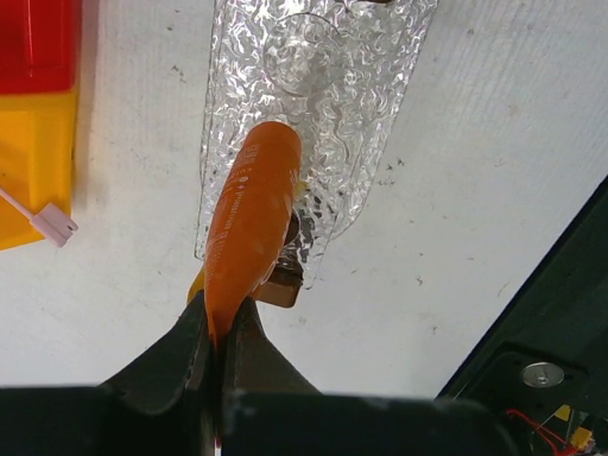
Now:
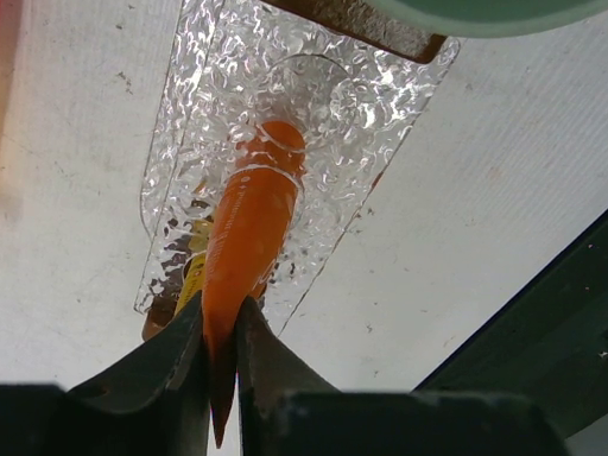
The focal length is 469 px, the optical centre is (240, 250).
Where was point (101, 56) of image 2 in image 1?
[158, 54]
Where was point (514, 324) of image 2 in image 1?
[568, 266]
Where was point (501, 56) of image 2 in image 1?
out of view
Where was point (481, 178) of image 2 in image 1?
[500, 117]
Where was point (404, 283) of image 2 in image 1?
[445, 231]
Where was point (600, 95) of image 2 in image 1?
[604, 19]
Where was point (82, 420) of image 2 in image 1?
on the gripper
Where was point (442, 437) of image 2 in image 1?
on the gripper
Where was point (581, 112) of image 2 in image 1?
[587, 38]
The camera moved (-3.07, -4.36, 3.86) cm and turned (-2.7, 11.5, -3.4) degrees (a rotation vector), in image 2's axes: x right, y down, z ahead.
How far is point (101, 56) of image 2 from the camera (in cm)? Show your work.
Match in image 1: (158, 54)
Lens distortion: small
Without the rotation = (158, 54) rotated by (2.7, -11.5, 3.4) degrees = (67, 8)
Shift in y = 8 - 56 = -48 px
Pixels from centre = 8 - 250 = -242 px
Depth = (focal length * move down - pixels from centre * move ahead) / shift = (469 * (-4.36) - (-242) * 3.86) / (-48) = (-2044.84 - (-934.12)) / (-48) = -1110.72 / (-48) = 23.1 cm
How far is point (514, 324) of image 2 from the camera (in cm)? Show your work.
Match in image 1: (568, 266)
Lens distortion: small
Without the rotation = (568, 266) rotated by (2.7, -11.5, 3.4) degrees = (443, 258)
Shift in x = 443 - 514 = -71 px
Pixels from centre = 443 - 240 = 203 px
Depth = (focal length * move right - pixels from centre * move ahead) / shift = (469 * (-3.07) - 203 * 3.86) / (-71) = (-1439.83 - 783.58) / (-71) = -2223.41 / (-71) = 31.3 cm
